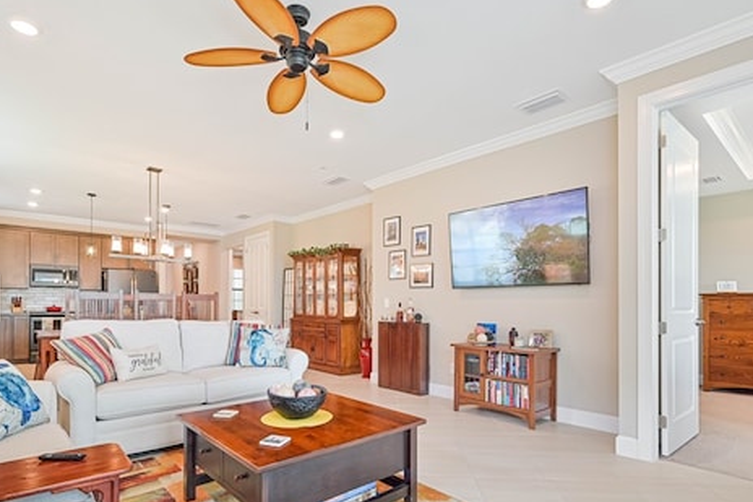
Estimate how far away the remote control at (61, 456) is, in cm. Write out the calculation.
Edge pixels: (37, 457), (86, 456)
Real size across the view ≈ 17.4 cm
Apparent size = √((86 - 37)² + (457 - 456)²) = 49 px
Focal length ≈ 420 px
Distance from the camera = focal length · real size / apparent size = 420 · 17.4 / 49 = 149.1 cm
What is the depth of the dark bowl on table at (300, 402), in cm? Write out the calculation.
Edge pixels: (268, 401), (327, 393)
Real size across the view ≈ 29.9 cm
Apparent size = √((327 - 268)² + (401 - 393)²) = 60 px
Distance from the camera = focal length · real size / apparent size = 420 · 29.9 / 60 = 209.3 cm
